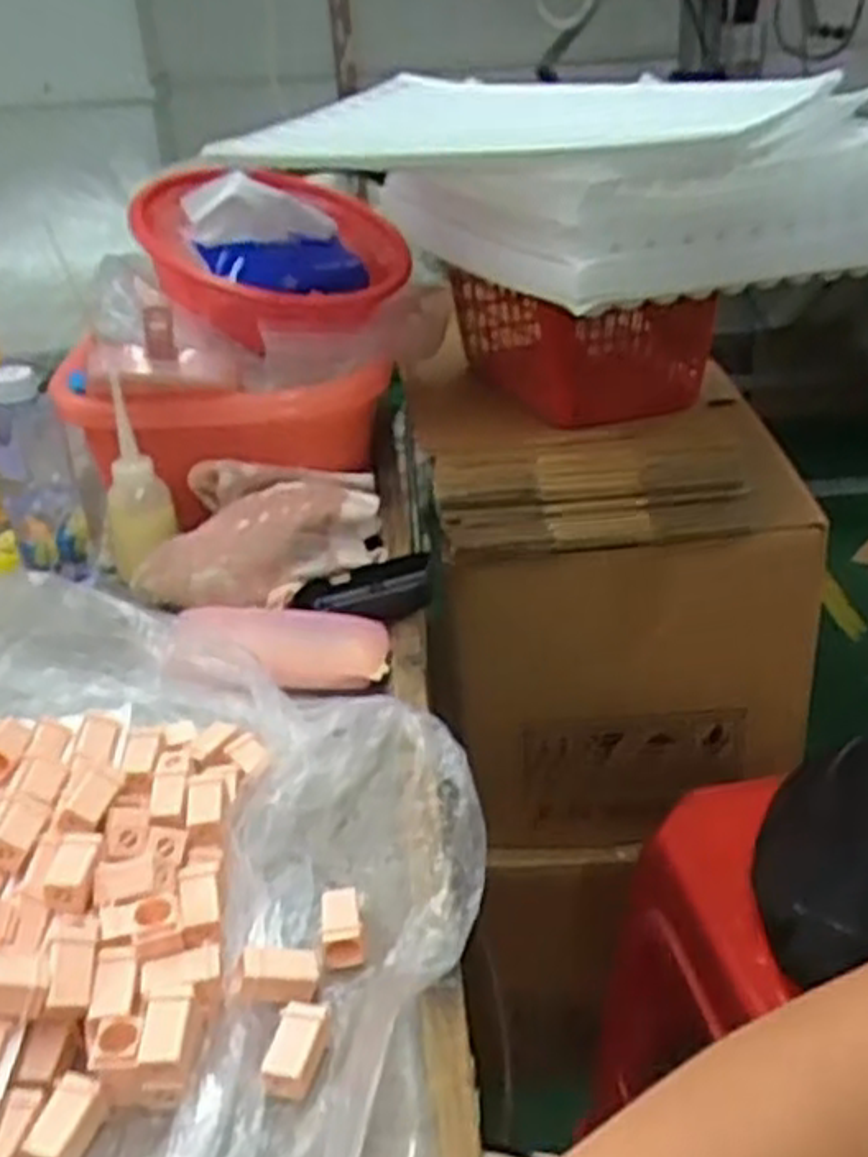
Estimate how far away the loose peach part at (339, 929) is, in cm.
55.0
